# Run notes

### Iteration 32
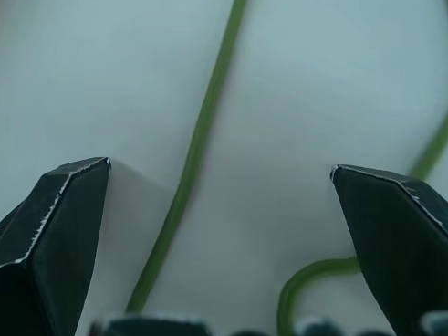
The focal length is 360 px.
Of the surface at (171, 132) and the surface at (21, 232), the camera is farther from the surface at (171, 132).
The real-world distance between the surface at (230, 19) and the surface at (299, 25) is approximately 22 mm.

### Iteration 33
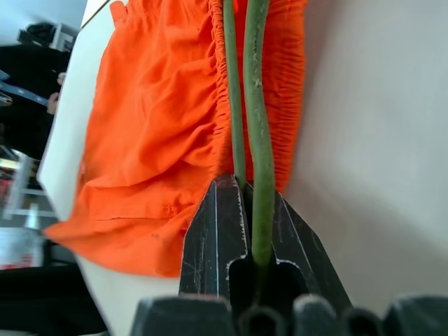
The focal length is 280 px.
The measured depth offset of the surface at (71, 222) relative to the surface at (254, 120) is 239 mm.
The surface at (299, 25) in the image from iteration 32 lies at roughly 114 mm from the camera.
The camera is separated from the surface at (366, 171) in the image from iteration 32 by 89 mm.
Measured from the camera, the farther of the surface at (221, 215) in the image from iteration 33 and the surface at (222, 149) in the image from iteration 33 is the surface at (222, 149) in the image from iteration 33.
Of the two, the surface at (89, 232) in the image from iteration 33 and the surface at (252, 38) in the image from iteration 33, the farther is the surface at (89, 232) in the image from iteration 33.
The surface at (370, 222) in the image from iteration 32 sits 86 mm from the camera.
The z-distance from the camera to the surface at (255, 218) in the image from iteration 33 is 63 mm.
